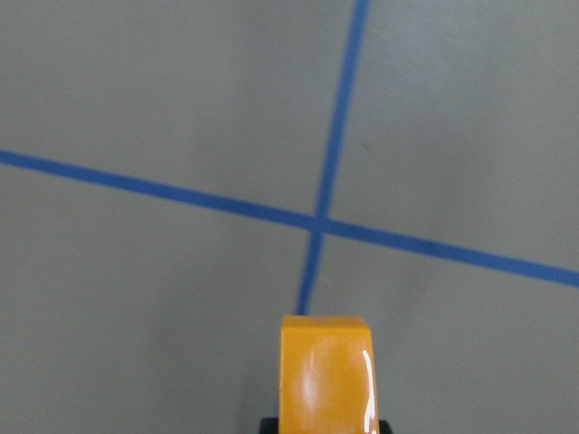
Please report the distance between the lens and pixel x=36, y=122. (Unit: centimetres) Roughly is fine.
30 centimetres
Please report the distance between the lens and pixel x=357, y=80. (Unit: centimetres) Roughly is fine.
27 centimetres
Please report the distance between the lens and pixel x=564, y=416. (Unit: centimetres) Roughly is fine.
27 centimetres
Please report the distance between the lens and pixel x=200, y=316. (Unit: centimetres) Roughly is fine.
29 centimetres
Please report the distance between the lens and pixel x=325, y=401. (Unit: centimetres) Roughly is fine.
13 centimetres
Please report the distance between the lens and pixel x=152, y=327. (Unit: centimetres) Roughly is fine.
29 centimetres
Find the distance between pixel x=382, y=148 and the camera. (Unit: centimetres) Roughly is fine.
27 centimetres
